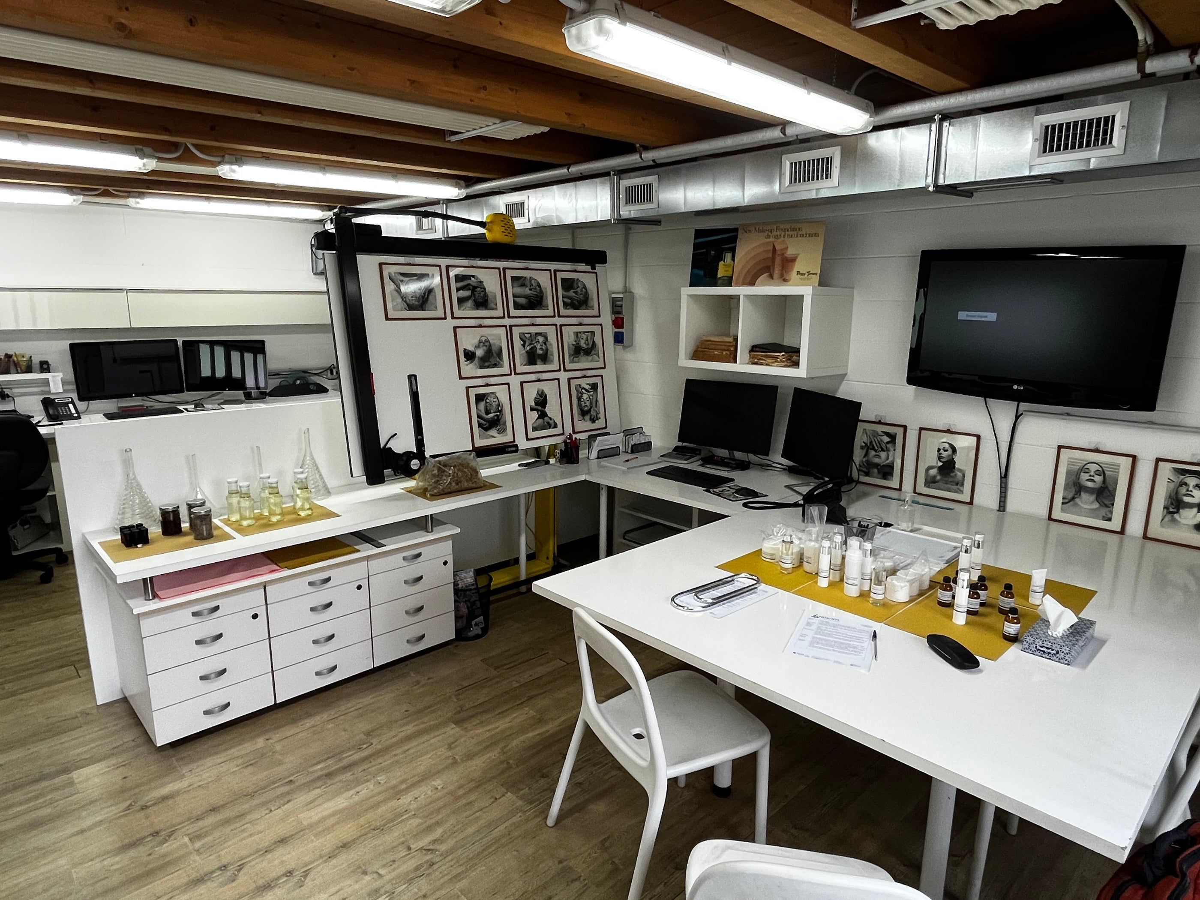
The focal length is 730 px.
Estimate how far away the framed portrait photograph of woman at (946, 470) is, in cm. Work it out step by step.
Edge pixels: (949, 430), (941, 498)
Physical size ≈ 30.4 cm
Size in pixels = sqrt((949 - 941)^2 + (498 - 430)^2) = 68 px
Distance = focal length * physical size / size in pixels = 730 * 30.4 / 68 = 326.4 cm
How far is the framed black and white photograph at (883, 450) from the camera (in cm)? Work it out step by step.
Edge pixels: (880, 421), (880, 486)
Physical size ≈ 30.7 cm
Size in pixels = 486 - 421 = 65 px
Distance = focal length * physical size / size in pixels = 730 * 30.7 / 65 = 344.8 cm
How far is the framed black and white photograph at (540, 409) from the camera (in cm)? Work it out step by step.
Edge pixels: (539, 379), (545, 438)
Physical size ≈ 32.2 cm
Size in pixels = sqrt((545 - 539)^2 + (438 - 379)^2) = 59 px
Distance = focal length * physical size / size in pixels = 730 * 32.2 / 59 = 398.4 cm
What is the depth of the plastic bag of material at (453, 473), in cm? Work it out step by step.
Edge pixels: (413, 488), (482, 476)
Physical size ≈ 34.0 cm
Size in pixels = sqrt((482 - 413)^2 + (488 - 476)^2) = 70 px
Distance = focal length * physical size / size in pixels = 730 * 34.0 / 70 = 354.6 cm
